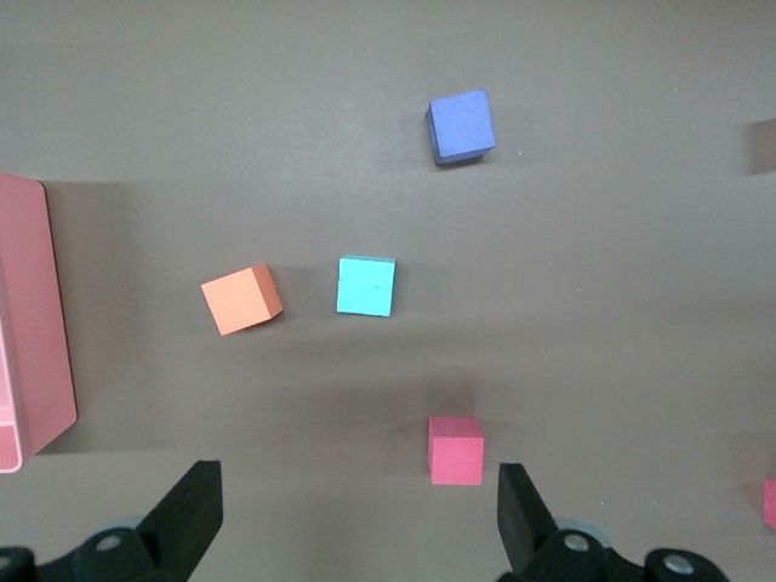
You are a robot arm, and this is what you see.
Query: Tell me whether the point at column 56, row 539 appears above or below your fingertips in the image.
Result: In the image, the point at column 56, row 539 is below the fingertips.
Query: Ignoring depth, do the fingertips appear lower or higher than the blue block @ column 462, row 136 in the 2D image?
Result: In the 2D image, the fingertips appear lower than the blue block @ column 462, row 136.
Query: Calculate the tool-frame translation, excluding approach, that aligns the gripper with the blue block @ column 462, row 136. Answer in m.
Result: The alignment correction needed for the blue block @ column 462, row 136 in the gripper frame is 0.083 meters right and 0.198 meters up.
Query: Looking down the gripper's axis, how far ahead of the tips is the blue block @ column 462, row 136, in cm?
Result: I'd say 33.7 centimeters.
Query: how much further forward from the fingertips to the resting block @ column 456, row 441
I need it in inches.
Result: 14.2 inches from the fingertips.
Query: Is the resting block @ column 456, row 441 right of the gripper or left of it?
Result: Confirmed: right.
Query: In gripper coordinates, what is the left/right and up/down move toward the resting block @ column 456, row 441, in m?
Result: It's 0.084 meters right and 0.136 meters down in the gripper's frame.
